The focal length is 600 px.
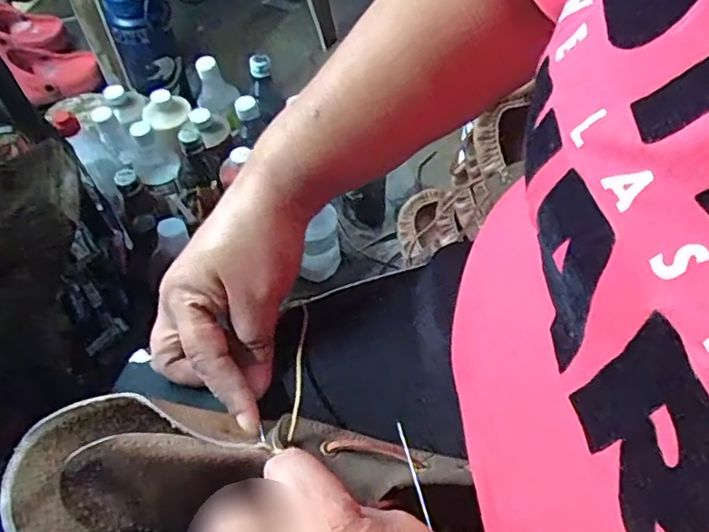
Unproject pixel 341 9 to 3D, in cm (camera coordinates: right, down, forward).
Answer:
(-2.7, -54.4, 128.5)

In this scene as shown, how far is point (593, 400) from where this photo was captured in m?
0.18

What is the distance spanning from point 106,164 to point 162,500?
2.206 ft

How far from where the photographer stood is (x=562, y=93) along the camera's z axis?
196 mm

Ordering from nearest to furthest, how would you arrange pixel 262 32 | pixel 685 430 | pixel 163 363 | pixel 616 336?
1. pixel 685 430
2. pixel 616 336
3. pixel 163 363
4. pixel 262 32

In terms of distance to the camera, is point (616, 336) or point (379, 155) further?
point (379, 155)

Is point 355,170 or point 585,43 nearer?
point 585,43

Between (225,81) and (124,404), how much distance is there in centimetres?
76.0

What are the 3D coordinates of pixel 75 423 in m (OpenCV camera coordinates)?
(-0.138, 0.078, 0.297)

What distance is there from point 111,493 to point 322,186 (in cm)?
18.5

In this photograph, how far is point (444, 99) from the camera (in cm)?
33.0

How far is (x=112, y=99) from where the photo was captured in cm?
91.9

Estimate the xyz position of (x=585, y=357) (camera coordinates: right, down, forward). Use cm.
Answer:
(7.0, 2.8, 18.0)

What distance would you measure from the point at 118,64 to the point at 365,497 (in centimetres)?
104.3

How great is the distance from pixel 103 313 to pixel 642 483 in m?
0.74

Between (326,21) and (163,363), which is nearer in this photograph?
(163,363)

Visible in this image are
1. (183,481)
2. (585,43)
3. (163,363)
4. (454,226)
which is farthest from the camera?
(454,226)

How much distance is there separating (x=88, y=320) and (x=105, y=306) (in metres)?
0.03

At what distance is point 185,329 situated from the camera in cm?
30.1

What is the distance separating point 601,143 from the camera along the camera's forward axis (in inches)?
6.78

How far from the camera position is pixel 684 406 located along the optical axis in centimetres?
14.1

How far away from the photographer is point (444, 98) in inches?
13.00

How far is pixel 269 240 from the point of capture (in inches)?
12.21
